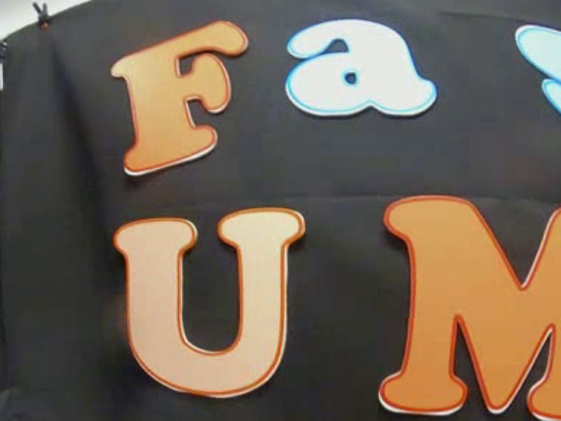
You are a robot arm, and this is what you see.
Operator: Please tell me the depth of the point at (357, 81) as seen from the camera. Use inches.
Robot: 29.4in
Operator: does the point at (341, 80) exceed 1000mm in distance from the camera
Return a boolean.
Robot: false
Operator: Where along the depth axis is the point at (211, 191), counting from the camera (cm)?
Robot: 73.9cm
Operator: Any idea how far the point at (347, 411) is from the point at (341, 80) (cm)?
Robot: 57.2cm
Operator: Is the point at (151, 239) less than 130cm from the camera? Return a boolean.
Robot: true
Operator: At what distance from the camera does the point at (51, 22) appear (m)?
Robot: 0.972m
